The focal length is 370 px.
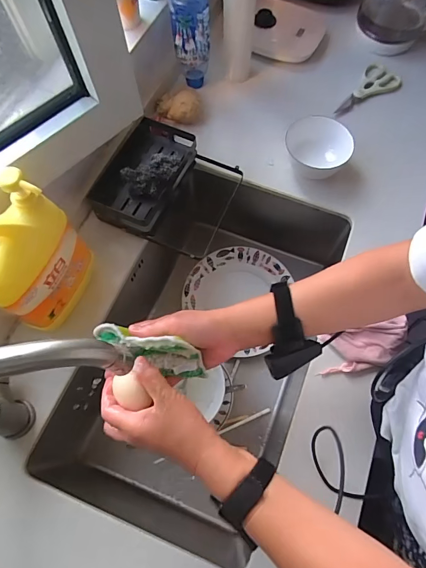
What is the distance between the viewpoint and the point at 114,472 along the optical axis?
0.716 metres

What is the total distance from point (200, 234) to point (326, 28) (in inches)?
22.03

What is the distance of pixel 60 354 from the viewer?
0.956 feet

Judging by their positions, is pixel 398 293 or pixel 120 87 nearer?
pixel 398 293

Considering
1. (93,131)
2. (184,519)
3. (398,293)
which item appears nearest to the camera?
(398,293)

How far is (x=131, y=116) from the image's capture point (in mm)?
590

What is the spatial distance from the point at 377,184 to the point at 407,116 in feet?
0.649

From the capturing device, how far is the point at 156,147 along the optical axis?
0.709 meters

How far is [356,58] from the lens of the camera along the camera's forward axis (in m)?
0.844

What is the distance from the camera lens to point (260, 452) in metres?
0.737

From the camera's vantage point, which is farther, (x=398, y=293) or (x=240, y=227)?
(x=240, y=227)

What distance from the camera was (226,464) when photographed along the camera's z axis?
0.362m

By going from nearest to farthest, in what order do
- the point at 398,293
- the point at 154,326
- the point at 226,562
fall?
the point at 398,293 → the point at 154,326 → the point at 226,562

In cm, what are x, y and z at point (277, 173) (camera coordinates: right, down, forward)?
(12.7, -21.8, 70.9)

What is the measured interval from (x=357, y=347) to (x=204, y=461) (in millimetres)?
322

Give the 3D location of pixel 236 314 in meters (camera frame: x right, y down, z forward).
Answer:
(0.029, 0.035, 0.432)

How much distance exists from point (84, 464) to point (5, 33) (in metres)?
0.774

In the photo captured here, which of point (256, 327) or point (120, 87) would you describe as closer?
point (256, 327)

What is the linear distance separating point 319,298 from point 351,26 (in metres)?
0.777

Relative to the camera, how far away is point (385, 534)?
589mm

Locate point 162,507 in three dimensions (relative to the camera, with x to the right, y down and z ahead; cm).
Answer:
(-9.1, 40.4, 67.9)

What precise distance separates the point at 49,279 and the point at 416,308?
1.528 feet

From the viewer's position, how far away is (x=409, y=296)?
1.302 ft
